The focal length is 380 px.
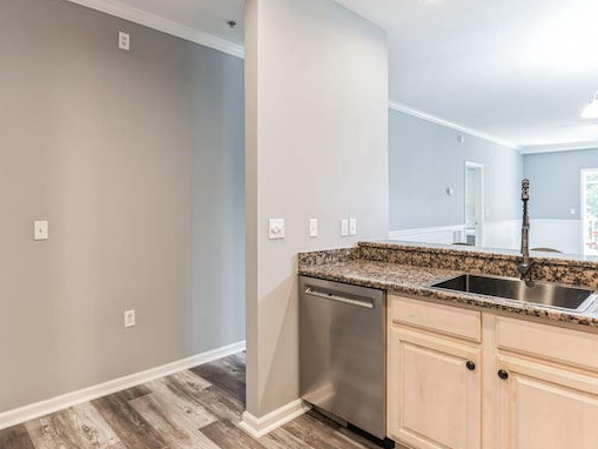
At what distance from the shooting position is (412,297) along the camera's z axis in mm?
1873

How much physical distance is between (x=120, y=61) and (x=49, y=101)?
0.57 m

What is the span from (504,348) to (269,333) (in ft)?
4.03

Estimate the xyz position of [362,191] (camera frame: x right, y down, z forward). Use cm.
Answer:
(47, -25, 282)

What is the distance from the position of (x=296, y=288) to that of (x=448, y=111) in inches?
178

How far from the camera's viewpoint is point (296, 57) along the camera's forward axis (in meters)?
2.34

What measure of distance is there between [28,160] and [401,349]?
2.42 meters

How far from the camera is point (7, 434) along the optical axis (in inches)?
84.4

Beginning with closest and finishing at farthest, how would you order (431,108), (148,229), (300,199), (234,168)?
(300,199), (148,229), (234,168), (431,108)

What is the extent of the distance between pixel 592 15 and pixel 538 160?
759 centimetres

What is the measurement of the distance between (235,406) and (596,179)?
9.68 metres

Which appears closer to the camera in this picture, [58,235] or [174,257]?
[58,235]

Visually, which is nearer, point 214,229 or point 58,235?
point 58,235

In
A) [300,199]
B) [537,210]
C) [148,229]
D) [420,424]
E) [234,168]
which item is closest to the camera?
[420,424]

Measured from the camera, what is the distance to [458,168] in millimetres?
6703

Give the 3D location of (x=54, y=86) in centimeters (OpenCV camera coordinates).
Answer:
(-155, -87, 237)

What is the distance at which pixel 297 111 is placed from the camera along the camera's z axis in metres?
2.36

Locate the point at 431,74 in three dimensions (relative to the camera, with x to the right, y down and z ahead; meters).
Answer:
(1.43, -1.62, 4.09)

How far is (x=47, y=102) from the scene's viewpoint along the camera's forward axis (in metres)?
2.35

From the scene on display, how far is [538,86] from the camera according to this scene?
14.9ft

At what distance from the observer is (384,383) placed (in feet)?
6.57

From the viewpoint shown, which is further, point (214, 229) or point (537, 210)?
point (537, 210)

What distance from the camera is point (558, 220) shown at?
9.08 meters
